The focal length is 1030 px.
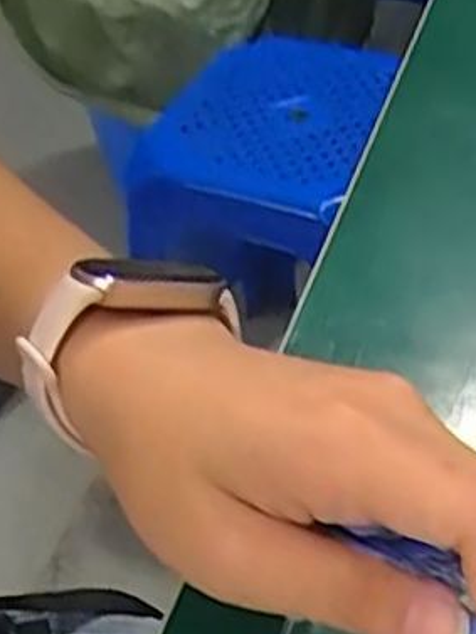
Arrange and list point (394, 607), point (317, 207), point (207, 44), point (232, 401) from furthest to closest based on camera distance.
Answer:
point (207, 44)
point (317, 207)
point (232, 401)
point (394, 607)

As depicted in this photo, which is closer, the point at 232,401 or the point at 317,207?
the point at 232,401

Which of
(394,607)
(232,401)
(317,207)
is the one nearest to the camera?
(394,607)

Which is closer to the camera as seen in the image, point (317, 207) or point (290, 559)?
point (290, 559)

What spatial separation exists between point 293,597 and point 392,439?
0.043 metres

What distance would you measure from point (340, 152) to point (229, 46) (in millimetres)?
263

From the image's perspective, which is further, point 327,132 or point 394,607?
point 327,132

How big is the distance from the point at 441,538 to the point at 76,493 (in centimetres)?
102.2

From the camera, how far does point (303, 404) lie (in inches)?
8.78

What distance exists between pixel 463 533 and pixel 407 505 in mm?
13

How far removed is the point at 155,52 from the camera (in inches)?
45.33

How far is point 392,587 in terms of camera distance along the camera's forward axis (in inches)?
8.42

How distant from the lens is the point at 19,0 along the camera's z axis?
1.258 meters

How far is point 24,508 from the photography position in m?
1.207

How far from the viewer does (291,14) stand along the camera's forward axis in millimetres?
1162

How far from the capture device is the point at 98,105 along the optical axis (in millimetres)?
1226

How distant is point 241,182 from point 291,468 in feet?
2.512

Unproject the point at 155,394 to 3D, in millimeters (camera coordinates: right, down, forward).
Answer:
(-20, 19, 254)

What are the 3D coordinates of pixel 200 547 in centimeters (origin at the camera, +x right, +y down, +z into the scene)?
(-0.9, 5.3, 23.2)

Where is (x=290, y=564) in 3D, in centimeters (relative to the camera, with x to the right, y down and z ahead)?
(1.1, 5.4, 22.1)

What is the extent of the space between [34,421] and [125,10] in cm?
47.3

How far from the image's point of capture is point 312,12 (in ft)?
3.766

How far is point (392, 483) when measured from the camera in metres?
0.208
